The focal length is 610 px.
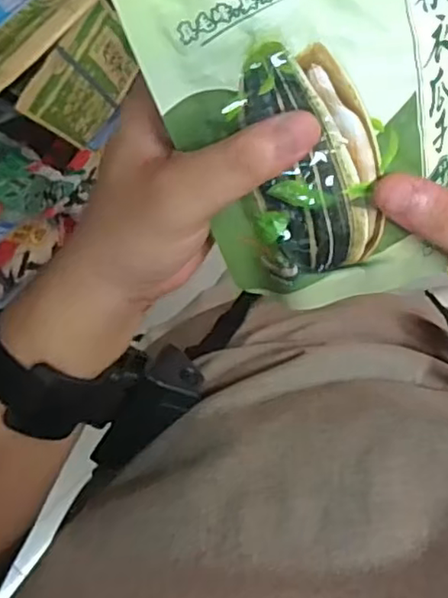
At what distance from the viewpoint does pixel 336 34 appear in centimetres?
21.3

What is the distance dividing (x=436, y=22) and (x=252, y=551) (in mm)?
249

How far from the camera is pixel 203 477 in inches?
13.47

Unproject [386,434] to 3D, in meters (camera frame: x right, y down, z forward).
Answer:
(0.091, 0.071, 0.338)

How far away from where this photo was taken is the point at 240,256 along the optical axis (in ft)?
0.970

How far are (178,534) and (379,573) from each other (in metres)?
0.097

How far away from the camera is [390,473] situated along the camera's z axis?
321 mm

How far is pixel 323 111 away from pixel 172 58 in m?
0.061

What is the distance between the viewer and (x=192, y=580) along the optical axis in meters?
0.290

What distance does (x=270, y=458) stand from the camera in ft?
1.117

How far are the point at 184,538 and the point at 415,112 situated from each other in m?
0.226

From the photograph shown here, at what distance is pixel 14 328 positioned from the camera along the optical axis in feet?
1.011

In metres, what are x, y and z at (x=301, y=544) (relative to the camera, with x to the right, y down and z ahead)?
(0.039, 0.112, 0.304)

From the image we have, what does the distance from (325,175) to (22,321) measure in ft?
0.518

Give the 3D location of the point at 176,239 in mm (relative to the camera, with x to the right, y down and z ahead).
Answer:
(-18, -27, 256)

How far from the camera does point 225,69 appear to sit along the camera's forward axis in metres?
0.227

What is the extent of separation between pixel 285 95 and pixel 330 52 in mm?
24

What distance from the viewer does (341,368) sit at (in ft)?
1.292
